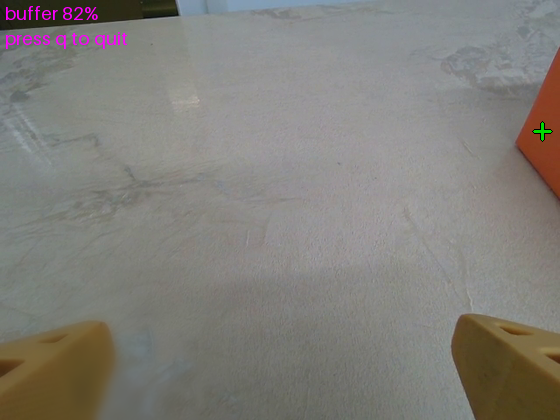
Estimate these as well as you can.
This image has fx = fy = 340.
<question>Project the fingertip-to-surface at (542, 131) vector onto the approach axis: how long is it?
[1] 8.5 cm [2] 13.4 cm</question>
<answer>2</answer>
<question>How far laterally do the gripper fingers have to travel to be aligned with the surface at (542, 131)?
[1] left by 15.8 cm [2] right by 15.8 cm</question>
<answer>2</answer>
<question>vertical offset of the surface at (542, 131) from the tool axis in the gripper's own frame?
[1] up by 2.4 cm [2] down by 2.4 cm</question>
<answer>1</answer>
